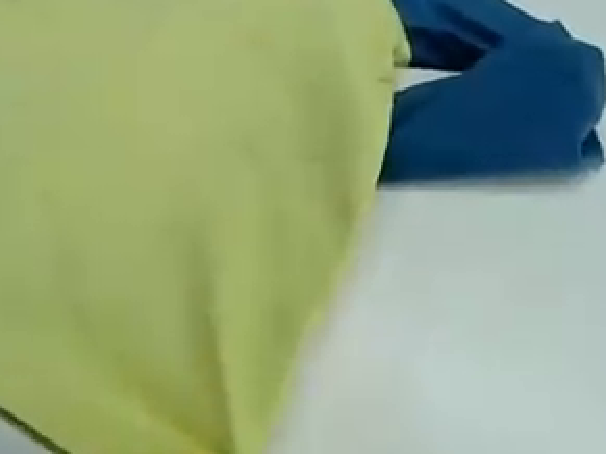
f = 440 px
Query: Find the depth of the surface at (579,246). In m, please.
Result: Roughly 0.170 m from the viewpoint.
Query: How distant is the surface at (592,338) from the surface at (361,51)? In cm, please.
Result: It comes to 17.5 cm.
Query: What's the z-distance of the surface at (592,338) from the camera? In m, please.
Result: Maybe 0.148 m.
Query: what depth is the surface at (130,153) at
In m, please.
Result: Around 0.185 m.
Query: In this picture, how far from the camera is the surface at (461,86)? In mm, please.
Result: Depth: 200 mm.
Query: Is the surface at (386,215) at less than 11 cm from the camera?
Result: No.
